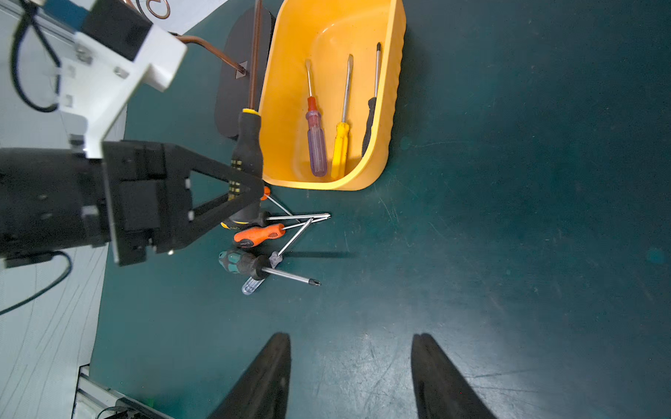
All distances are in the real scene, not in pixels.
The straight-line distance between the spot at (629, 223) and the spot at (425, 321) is 17.5 centimetres.
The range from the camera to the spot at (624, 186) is 19.1 centimetres.
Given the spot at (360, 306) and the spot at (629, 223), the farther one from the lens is the spot at (360, 306).
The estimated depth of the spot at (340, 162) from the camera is 30.7 centimetres.
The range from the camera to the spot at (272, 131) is 32.1 centimetres.
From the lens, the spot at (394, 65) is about 26.1 centimetres away.
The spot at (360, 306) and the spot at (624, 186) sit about 24.7 centimetres from each other.
